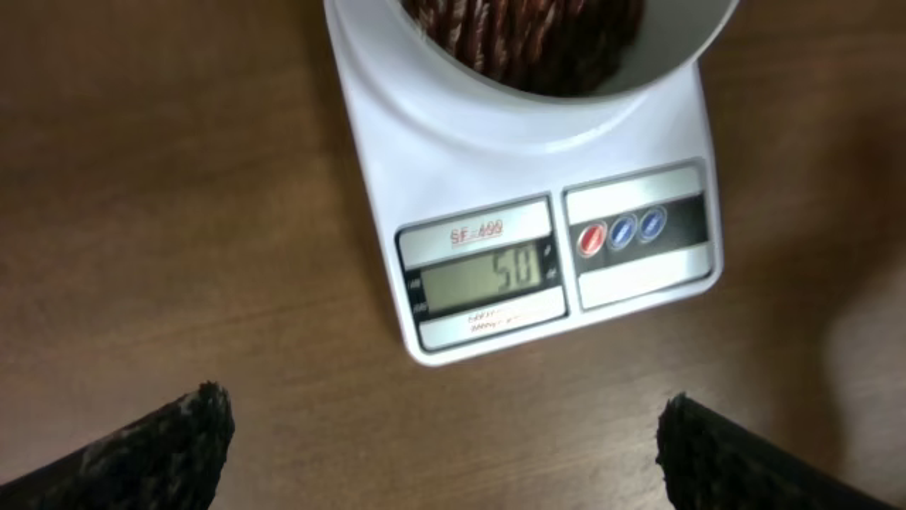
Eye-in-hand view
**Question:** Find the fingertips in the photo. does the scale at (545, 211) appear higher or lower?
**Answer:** higher

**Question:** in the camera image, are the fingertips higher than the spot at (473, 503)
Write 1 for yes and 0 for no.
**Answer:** 1

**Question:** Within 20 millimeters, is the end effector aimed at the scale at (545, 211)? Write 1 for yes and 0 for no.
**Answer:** 0

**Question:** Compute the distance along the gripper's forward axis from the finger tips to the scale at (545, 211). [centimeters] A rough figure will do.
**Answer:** 12 centimeters

